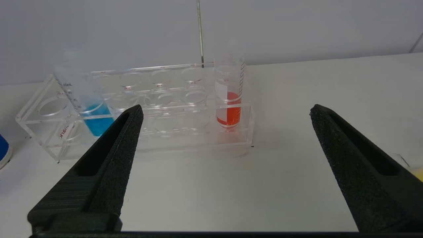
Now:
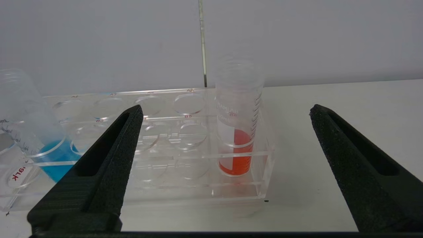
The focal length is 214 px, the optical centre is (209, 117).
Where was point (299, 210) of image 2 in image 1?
[277, 153]
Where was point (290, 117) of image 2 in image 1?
[273, 88]
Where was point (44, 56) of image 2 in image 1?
[65, 42]
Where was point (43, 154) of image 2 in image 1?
[88, 111]
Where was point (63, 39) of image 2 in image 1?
[82, 26]
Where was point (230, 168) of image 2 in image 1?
[224, 119]
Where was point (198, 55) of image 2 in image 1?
[196, 38]
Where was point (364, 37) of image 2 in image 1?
[333, 21]
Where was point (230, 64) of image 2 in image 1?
[223, 46]
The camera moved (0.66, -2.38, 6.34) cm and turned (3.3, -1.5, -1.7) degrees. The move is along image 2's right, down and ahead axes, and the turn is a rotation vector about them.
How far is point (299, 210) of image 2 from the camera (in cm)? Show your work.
In image 1: (277, 153)
Lens distortion: small
Corrected for the turn = (277, 153) rotated by (-3.3, 1.5, 1.7) degrees = (283, 168)
Parallax in y = 168 − 210 = -42 px
Pixels from centre = 168 − 117 = 51 px
Depth = (focal length × move down − pixels from centre × move ahead) / parallax = (214 × (-2.38) − 51 × 6.34) / (-42) = (-509.32 − 323.34) / (-42) = -832.66 / (-42) = 19.8 cm
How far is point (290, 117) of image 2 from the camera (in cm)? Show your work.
In image 1: (273, 88)
Lens distortion: small
Corrected for the turn = (273, 88) rotated by (-3.3, 1.5, 1.7) degrees = (279, 102)
Parallax in y = 102 − 117 = -15 px
Pixels from centre = 102 − 117 = -15 px
Depth = (focal length × move down − pixels from centre × move ahead) / parallax = (214 × (-2.38) − (-15) × 6.34) / (-15) = (-509.32 − (-95.1)) / (-15) = -414.22 / (-15) = 27.6 cm
